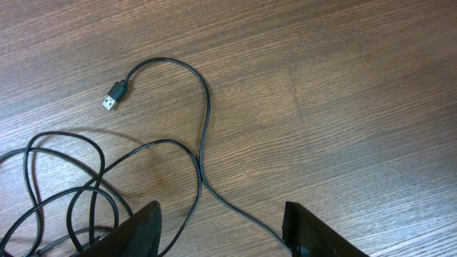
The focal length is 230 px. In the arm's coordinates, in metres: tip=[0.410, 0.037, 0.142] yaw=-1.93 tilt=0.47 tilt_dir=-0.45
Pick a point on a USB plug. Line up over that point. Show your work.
USB plug: pixel (118, 91)
Spot straight below the gripper: (220, 166)
Gap right in the picture: about -0.105 m
Gap up in the picture: about 0.078 m
Picture right, in the arm's axes = (cos(yaw), sin(yaw)) = (cos(-1.93), sin(-1.93)) = (-0.352, -0.936)
Picture up, in the arm's axes = (-sin(yaw), cos(yaw)) = (0.936, -0.352)
Move = gap right * picture right + gap up * picture up = -0.105 * (-0.352, -0.936) + 0.078 * (0.936, -0.352) = (0.110, 0.071) m
New position = tip + move = (0.410, 0.037) + (0.110, 0.071) = (0.520, 0.108) m
Distance to move = sqrt(0.110^2 + 0.071^2) = 0.131 m
Lined up before the move (within 0.02 m)? 0.131 >= 0.02, so no
